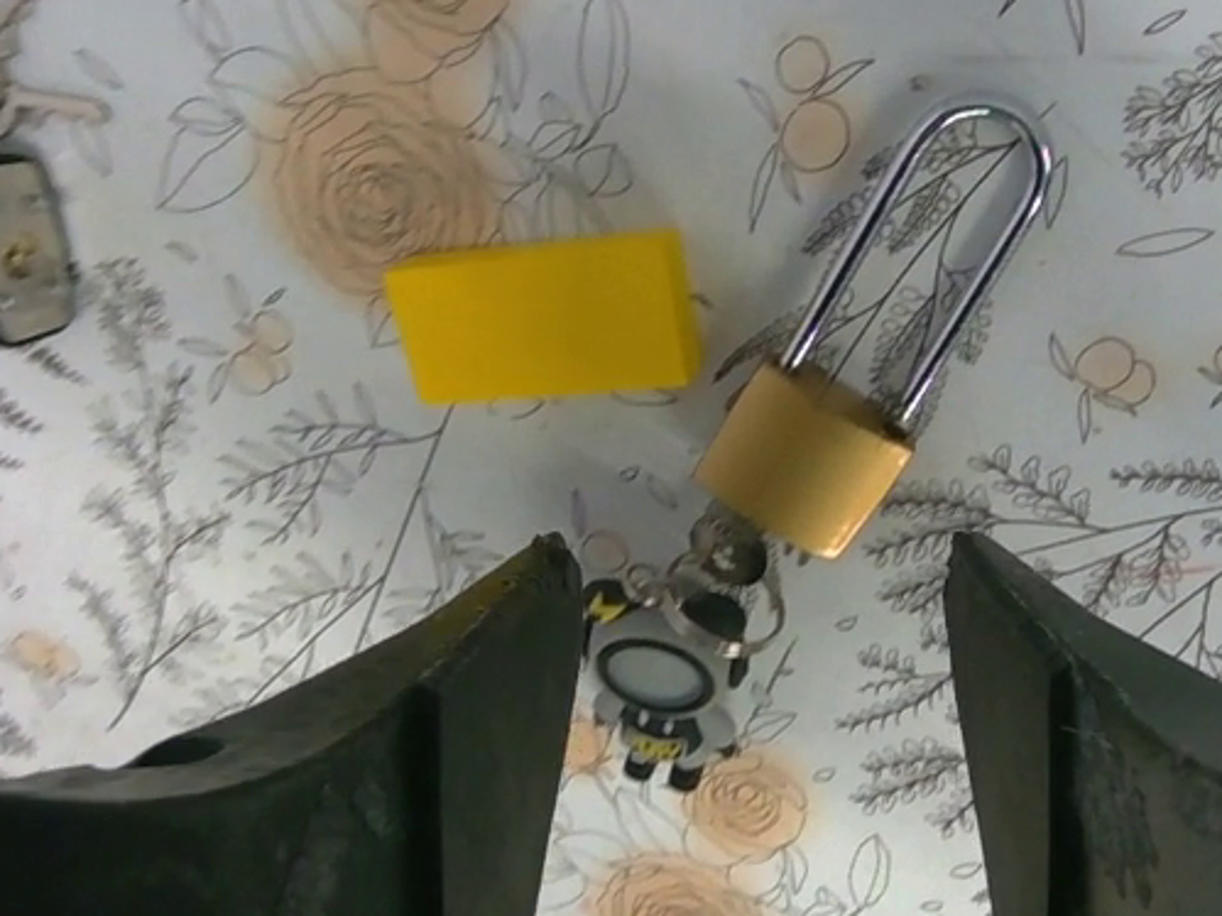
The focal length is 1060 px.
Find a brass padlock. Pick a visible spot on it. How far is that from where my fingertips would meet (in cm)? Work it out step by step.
Where the fingertips would meet: pixel (763, 561), depth ≈ 14.9 cm
Brass padlock: pixel (806, 456), depth ≈ 17.1 cm
Forward = object depth - fingertip depth = 17.1 - 14.9 = 2.2 cm
Right of the fingertips ≈ 0.7 cm
Down from the fingertips ≈ -1.4 cm
Straight-line distance = √(forward² + right² + down²) = √(2.2² + 0.7² + (-1.4)²) = 2.7 cm
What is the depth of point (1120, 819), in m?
0.077
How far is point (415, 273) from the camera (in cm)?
17.6
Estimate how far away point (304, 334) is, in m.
0.200
